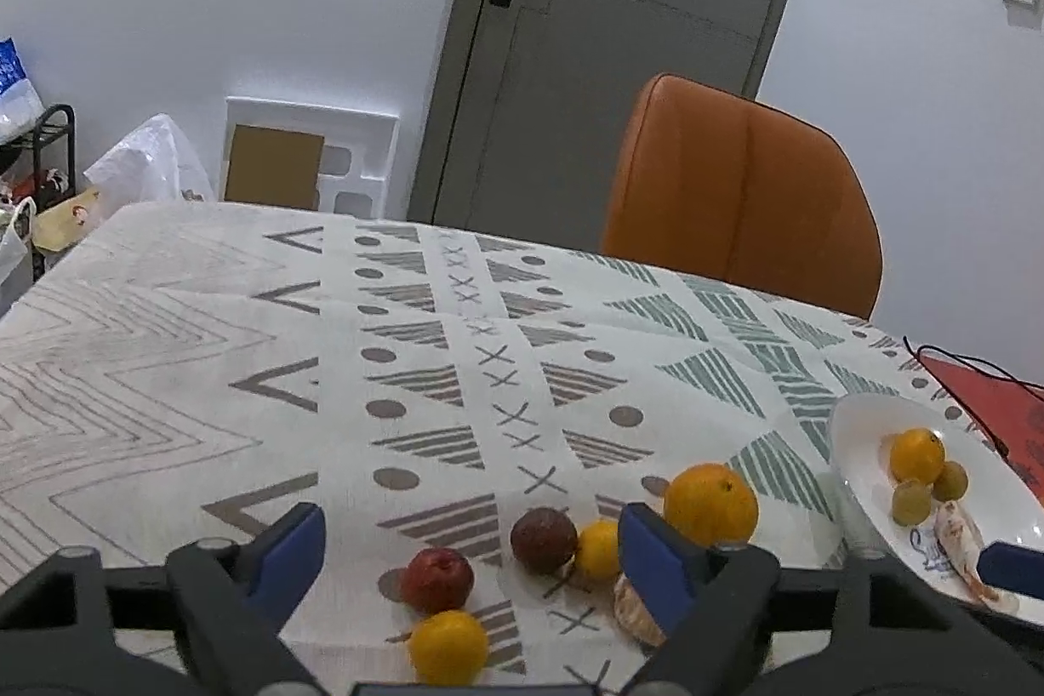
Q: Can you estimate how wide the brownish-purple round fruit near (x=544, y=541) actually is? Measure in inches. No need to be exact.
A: 1 inch.
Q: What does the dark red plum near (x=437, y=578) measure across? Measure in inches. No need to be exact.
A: 1 inch.
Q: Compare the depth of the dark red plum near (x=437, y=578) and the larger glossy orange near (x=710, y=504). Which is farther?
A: The larger glossy orange.
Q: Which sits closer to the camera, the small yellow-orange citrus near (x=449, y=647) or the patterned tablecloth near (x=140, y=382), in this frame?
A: The small yellow-orange citrus.
